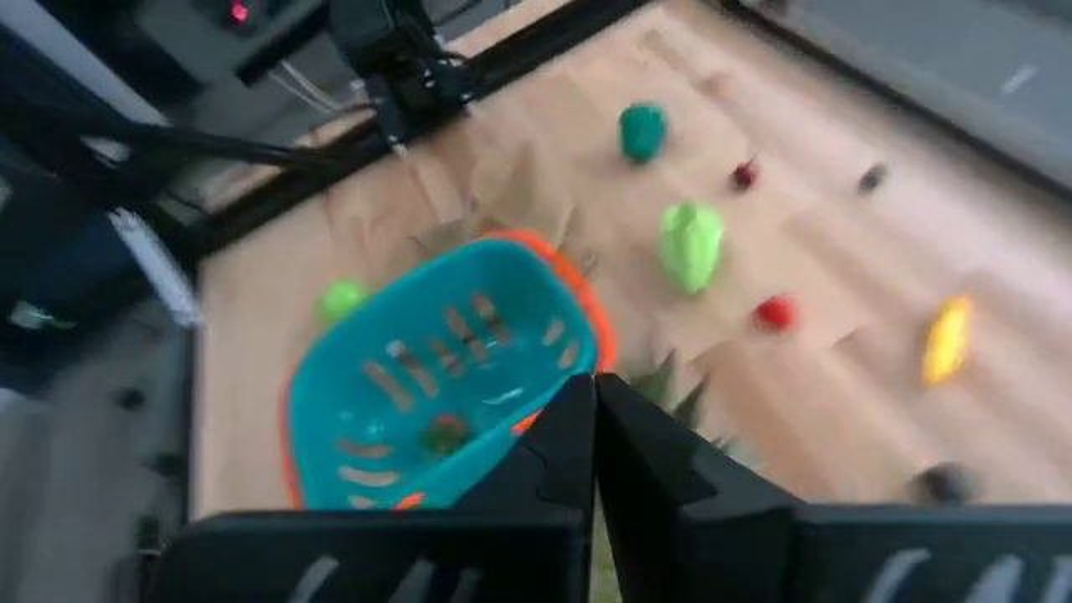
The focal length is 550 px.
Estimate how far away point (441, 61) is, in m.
0.691
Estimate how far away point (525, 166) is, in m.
0.529
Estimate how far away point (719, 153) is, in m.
0.521
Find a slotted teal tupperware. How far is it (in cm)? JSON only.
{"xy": [463, 345], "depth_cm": 47.9}
